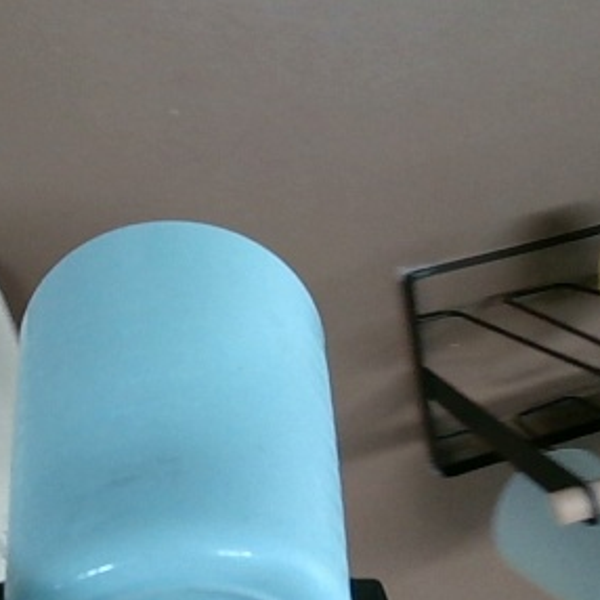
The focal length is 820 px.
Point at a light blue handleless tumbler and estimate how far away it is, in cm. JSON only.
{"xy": [179, 573], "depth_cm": 11.5}
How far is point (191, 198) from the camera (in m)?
0.443
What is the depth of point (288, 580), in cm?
11.9
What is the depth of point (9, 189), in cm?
42.4
